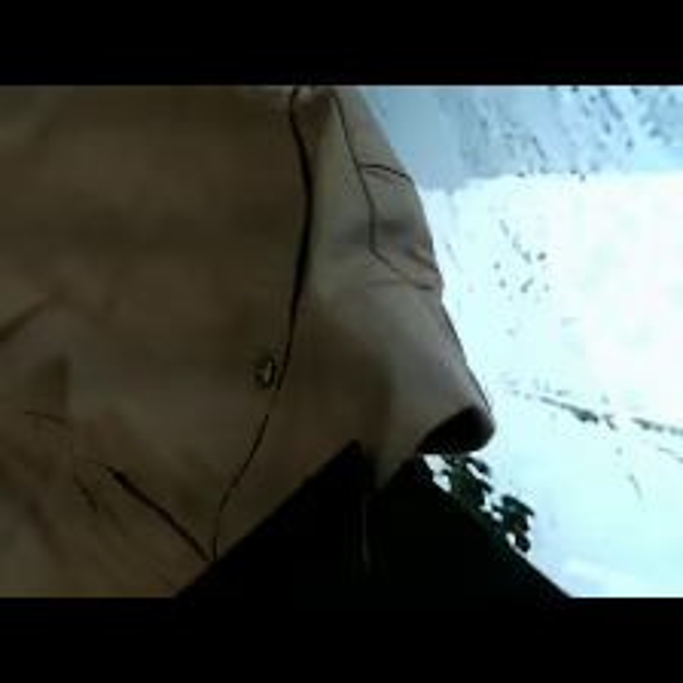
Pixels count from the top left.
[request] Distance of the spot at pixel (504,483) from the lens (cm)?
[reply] Maybe 21.0 centimeters.
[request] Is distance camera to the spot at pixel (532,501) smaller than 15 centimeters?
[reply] No.
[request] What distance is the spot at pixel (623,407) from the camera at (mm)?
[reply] Roughly 188 millimeters from the viewpoint.
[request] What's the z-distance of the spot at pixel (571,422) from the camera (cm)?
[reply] It's roughly 19.6 centimeters from the lens.
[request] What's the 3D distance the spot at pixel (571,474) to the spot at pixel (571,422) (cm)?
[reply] About 1.5 centimeters, straight-line.
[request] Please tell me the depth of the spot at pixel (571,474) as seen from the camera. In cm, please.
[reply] Its depth is about 19.8 centimeters.
